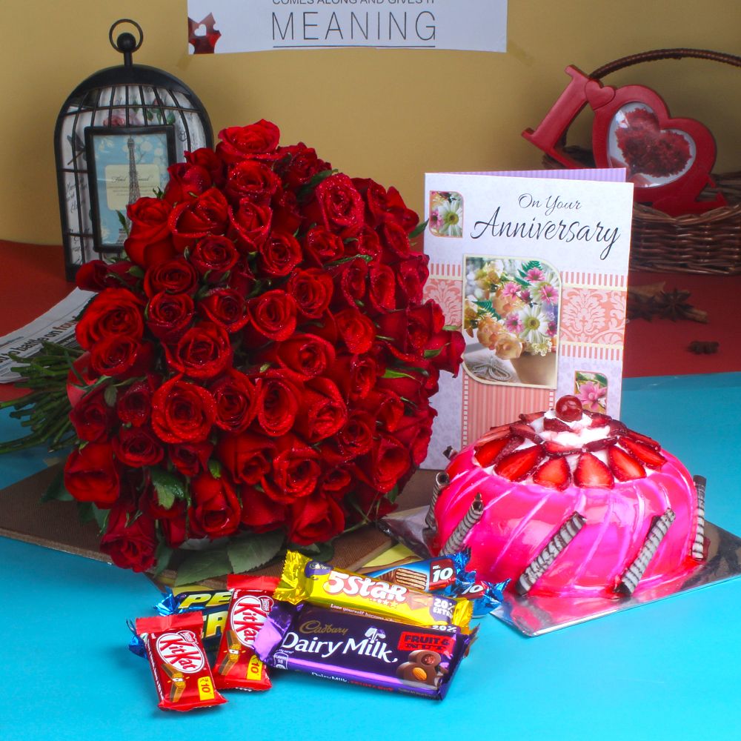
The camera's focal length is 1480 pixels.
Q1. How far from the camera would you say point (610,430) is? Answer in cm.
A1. 105.7 cm.

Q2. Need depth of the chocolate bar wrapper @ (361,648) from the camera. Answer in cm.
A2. 94.5 cm.

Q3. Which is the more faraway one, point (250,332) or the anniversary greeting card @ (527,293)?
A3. The anniversary greeting card @ (527,293).

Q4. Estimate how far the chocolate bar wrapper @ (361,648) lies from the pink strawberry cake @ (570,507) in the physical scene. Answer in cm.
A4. 17.5 cm.

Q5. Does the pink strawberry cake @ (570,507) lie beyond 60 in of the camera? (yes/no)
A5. No.

